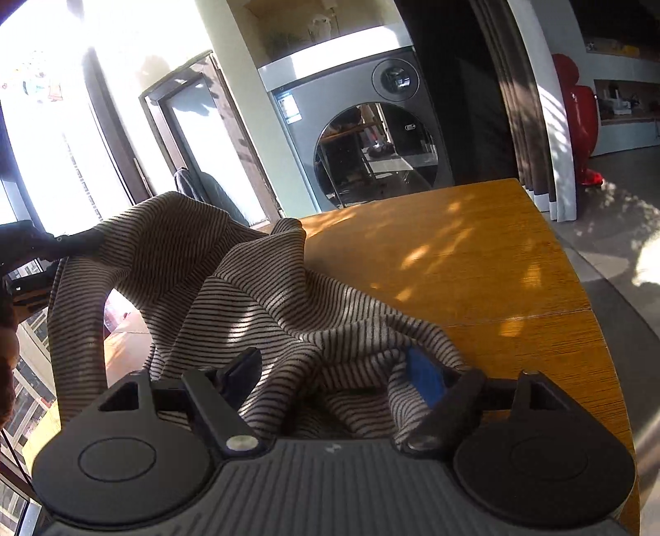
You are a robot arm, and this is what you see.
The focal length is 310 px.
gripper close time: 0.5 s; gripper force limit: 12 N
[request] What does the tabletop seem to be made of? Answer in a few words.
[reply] Varnished wood
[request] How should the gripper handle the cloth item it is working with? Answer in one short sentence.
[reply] Pinch a fold of the fabric gently and lift it slowly so it doesn't snag or stretch.
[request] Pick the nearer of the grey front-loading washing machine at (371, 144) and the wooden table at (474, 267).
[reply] the wooden table
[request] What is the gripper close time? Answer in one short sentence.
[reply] The gripper close time is 0.5 s.
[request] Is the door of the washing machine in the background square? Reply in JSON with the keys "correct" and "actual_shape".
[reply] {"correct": false, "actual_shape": "round"}
